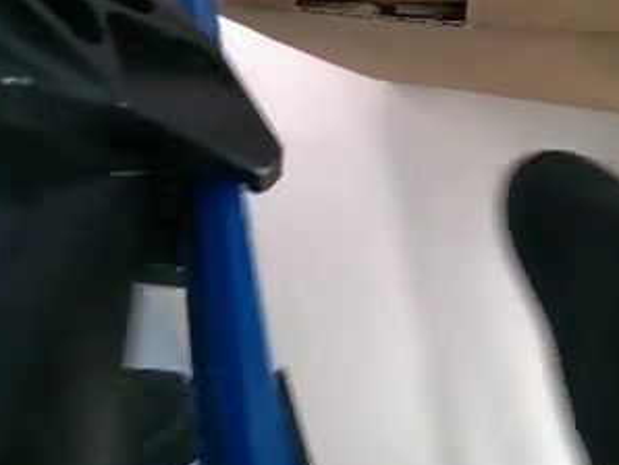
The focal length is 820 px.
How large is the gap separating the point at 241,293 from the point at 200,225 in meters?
0.011

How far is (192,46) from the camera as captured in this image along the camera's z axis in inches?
3.74

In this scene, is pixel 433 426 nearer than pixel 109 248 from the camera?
No

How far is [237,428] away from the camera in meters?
0.084

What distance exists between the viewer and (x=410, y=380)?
192 mm

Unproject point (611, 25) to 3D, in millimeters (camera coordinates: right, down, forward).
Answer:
(37, -26, 99)

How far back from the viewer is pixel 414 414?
191mm

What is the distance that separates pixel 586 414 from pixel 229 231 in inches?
1.67

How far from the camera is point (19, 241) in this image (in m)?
0.081

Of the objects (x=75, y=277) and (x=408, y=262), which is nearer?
(x=75, y=277)

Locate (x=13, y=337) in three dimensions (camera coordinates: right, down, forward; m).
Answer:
(-0.025, 0.009, 0.069)

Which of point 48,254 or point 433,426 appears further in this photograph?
point 433,426

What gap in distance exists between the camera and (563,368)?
8.9 centimetres

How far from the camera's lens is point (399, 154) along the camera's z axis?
0.195 m

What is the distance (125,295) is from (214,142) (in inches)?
0.77

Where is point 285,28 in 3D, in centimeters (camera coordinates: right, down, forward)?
(-0.5, -4.0, 15.5)

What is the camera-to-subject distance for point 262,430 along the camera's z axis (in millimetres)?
84

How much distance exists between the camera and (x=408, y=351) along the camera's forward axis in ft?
0.632

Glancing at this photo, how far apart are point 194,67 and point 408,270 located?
0.108 metres

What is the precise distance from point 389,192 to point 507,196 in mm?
93
